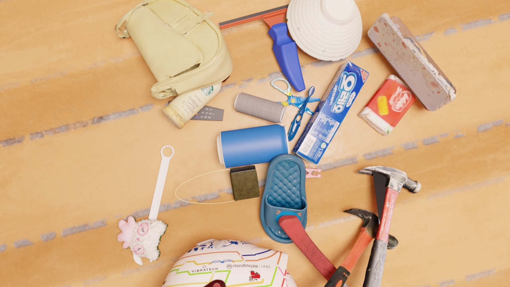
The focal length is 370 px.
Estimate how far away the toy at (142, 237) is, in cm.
79.3
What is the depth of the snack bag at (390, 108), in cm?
80.0
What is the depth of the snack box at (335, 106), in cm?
78.6
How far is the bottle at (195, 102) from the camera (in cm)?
78.4
